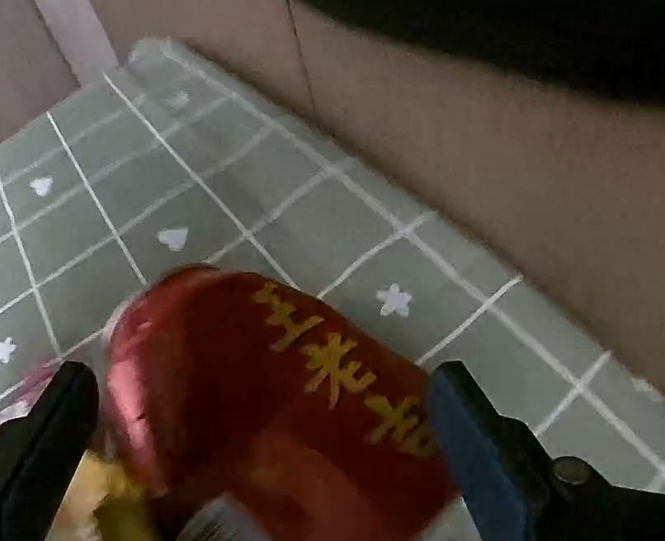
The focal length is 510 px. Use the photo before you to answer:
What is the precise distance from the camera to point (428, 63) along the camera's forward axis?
0.538 ft

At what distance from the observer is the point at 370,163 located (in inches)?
9.52

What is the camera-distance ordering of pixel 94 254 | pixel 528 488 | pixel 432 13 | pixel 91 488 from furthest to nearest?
pixel 94 254
pixel 432 13
pixel 91 488
pixel 528 488

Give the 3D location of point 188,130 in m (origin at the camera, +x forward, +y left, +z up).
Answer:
(0.267, 0.079, 0.077)

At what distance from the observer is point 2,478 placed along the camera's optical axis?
0.214 ft

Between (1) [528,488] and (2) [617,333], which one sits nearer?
(1) [528,488]

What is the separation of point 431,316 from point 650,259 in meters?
0.08

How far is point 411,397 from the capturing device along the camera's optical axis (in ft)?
0.43

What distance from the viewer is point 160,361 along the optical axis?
12.8 cm

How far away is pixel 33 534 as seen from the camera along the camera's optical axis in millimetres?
68

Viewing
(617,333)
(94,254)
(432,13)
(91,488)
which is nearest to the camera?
(91,488)

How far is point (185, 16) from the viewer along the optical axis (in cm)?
31.9

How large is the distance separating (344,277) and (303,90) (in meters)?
0.11

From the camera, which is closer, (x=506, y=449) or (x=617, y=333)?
(x=506, y=449)

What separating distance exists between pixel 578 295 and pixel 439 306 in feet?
0.17

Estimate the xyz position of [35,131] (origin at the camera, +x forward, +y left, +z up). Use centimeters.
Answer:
(28.9, 19.7, 9.2)

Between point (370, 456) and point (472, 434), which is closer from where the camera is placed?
point (472, 434)

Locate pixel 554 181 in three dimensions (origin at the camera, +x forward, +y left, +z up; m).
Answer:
(0.151, -0.072, 0.027)

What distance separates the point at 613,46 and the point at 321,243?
139mm

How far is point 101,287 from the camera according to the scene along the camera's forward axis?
0.21 metres

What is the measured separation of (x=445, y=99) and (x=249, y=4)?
0.430ft

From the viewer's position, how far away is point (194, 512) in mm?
108

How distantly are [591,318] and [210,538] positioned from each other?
0.14 meters
